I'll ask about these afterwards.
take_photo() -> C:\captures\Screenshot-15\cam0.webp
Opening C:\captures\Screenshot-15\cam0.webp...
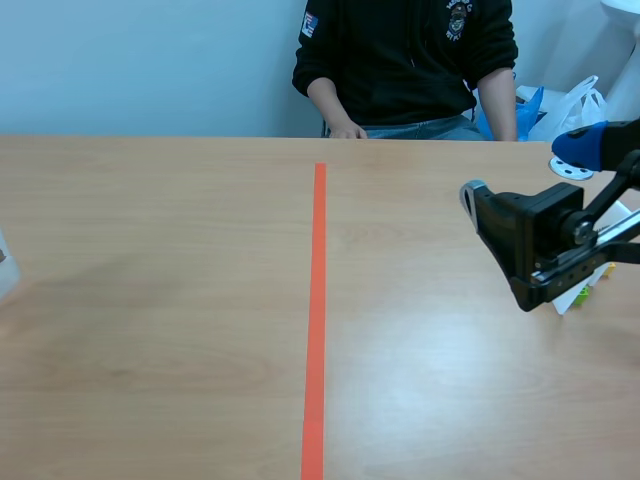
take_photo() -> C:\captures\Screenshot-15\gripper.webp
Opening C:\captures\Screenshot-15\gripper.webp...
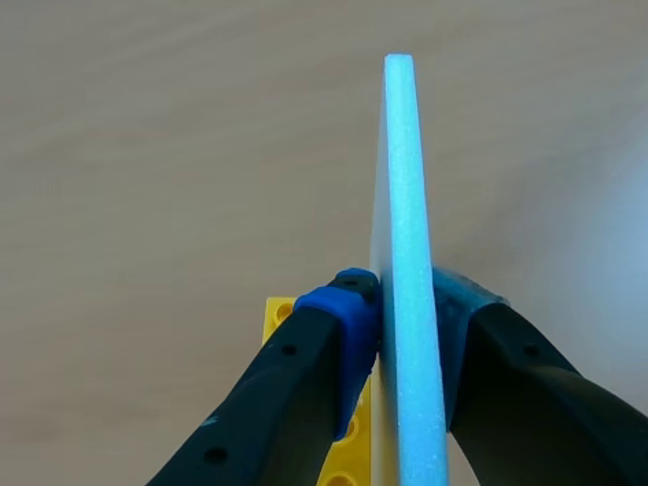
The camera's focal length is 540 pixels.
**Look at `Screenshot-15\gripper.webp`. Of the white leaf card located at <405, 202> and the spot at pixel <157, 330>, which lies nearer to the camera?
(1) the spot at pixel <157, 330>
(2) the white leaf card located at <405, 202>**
2

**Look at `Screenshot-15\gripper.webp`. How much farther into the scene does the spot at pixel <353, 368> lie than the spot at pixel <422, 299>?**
0.021 m

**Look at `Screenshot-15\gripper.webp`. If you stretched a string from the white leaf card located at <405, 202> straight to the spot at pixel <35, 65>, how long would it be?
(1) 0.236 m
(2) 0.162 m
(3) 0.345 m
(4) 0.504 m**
3

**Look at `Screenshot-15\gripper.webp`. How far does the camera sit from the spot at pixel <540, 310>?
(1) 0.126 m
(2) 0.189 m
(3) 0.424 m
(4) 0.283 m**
2

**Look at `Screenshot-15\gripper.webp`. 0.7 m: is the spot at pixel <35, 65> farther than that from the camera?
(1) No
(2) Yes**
1

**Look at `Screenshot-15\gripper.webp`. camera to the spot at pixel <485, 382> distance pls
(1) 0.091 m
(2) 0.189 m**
1

